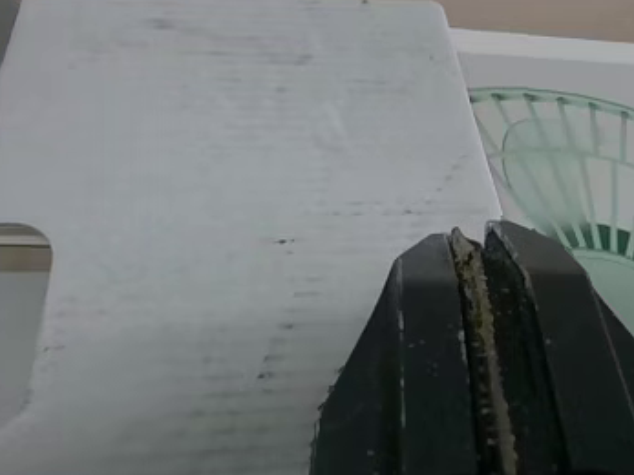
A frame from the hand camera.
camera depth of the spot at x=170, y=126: 121 mm.
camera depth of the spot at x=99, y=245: 108 mm.
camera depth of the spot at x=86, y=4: 136 mm.
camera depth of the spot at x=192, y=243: 108 mm.
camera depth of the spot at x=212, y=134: 120 mm.
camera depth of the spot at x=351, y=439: 69 mm.
